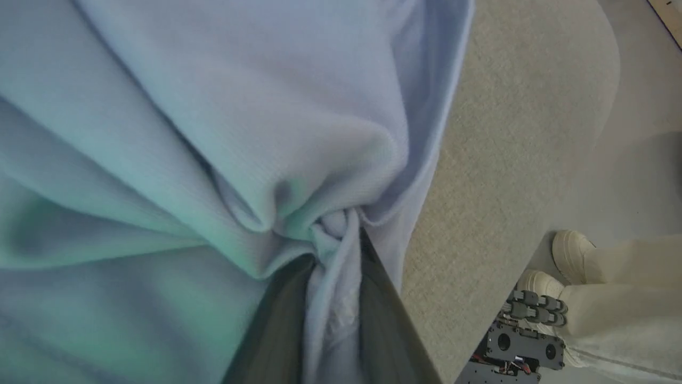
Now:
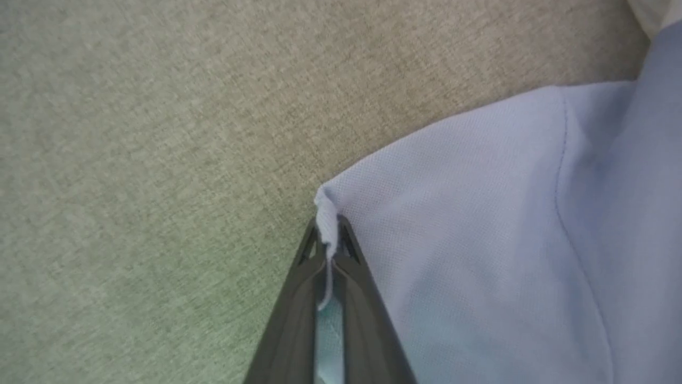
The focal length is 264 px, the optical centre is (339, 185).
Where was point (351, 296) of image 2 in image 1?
moved
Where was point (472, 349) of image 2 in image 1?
out of view
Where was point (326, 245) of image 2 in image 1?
moved
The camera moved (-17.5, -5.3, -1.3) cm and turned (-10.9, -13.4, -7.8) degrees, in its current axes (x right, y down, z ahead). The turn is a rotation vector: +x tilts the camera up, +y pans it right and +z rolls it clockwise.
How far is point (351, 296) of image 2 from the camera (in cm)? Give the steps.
Same point in image 1: it moved, so can't triangulate
Depth by eye ≈ 6.5 cm
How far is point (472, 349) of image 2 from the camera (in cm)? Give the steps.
Same point in image 1: out of view, so can't triangulate
Depth by eye ≈ 10.6 cm
